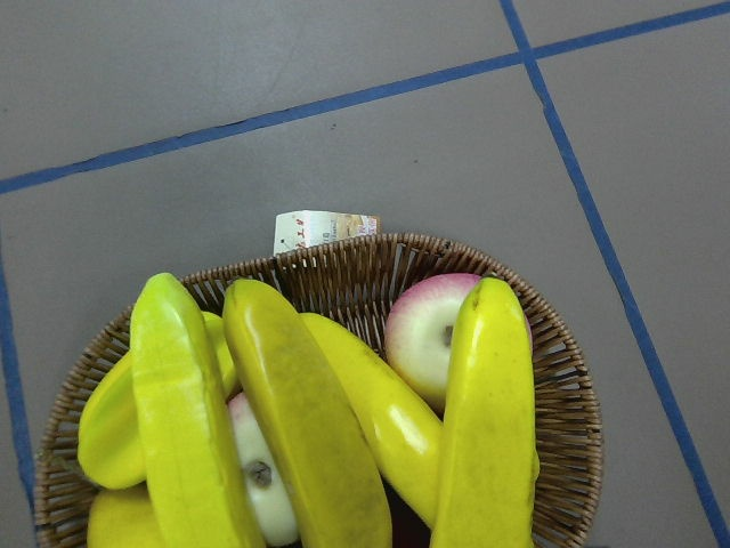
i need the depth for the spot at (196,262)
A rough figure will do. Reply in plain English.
The spot at (196,262) is at a depth of 35 cm.
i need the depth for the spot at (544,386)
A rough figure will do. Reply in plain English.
The spot at (544,386) is at a depth of 32 cm.
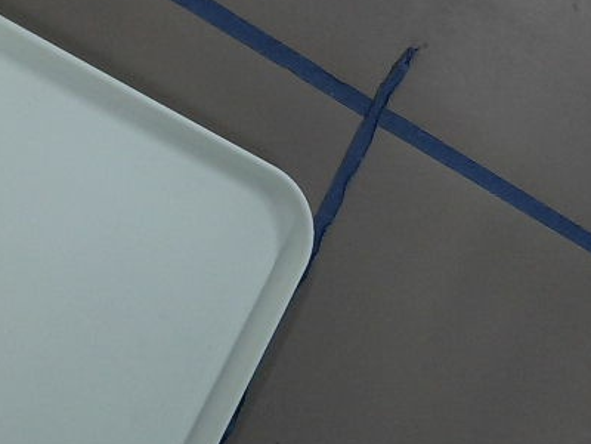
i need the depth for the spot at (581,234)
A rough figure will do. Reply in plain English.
The spot at (581,234) is at a depth of 38 cm.
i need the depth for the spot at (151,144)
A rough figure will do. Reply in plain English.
The spot at (151,144) is at a depth of 30 cm.
